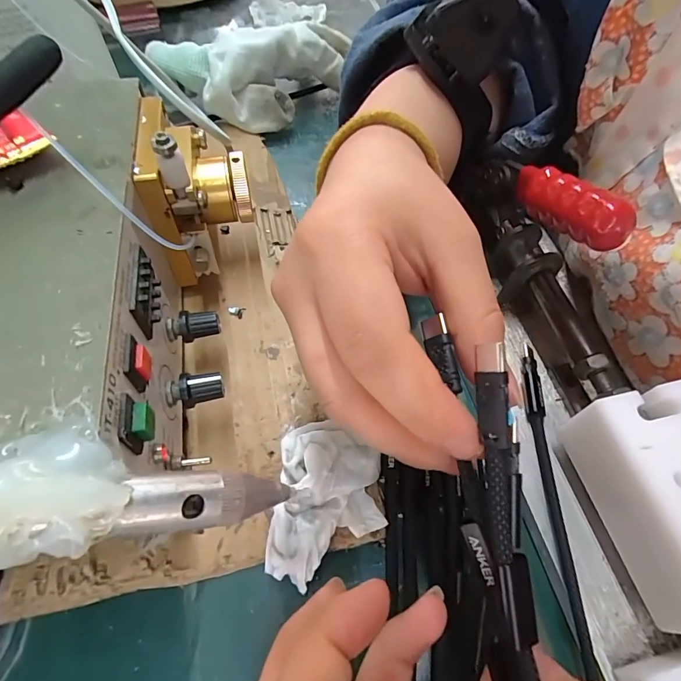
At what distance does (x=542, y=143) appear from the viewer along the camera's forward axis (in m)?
0.221

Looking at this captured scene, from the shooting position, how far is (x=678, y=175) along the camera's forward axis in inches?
6.09

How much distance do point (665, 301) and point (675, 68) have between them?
9.0 cm

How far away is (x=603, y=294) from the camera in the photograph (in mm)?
186

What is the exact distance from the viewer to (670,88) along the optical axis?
0.163 m

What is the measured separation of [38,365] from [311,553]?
4.47 inches

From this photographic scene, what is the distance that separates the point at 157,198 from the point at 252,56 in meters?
0.165

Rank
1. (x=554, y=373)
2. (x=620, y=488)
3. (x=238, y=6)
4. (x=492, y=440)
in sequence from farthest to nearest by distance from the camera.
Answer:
(x=238, y=6) > (x=554, y=373) > (x=620, y=488) > (x=492, y=440)

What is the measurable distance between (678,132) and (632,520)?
14.7cm

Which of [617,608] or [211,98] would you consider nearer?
[617,608]

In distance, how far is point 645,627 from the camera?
150 mm

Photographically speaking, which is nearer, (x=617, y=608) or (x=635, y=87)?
(x=617, y=608)

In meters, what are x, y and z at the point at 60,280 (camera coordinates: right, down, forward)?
(-0.086, -0.018, 0.127)

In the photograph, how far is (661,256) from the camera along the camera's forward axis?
0.159 meters

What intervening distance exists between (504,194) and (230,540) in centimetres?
20.3

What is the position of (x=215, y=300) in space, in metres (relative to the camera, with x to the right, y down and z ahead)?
(-0.068, -0.022, 0.226)

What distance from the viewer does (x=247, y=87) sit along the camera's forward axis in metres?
0.285

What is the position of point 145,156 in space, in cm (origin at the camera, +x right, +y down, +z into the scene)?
(-8.0, -7.6, 17.1)

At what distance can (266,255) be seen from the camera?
0.243 meters

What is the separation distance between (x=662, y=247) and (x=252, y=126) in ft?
0.847

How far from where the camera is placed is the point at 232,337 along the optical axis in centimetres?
21.4

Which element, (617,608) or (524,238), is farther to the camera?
(524,238)

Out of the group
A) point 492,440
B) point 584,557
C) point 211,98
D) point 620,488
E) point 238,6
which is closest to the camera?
point 492,440
